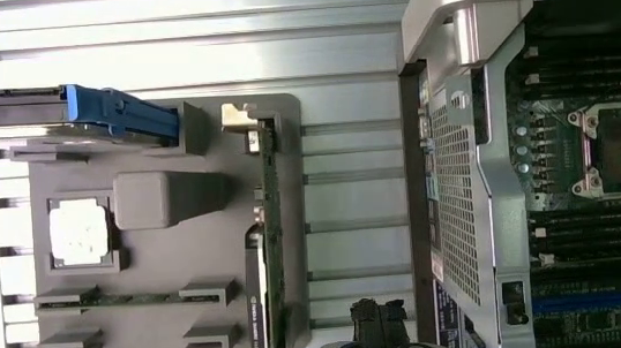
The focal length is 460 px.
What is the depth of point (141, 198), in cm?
22.4
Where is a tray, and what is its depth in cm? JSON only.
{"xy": [158, 191], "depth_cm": 22.4}
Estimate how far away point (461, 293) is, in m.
0.271
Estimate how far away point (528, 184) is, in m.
0.352
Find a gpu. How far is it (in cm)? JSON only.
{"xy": [269, 232], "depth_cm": 29.6}
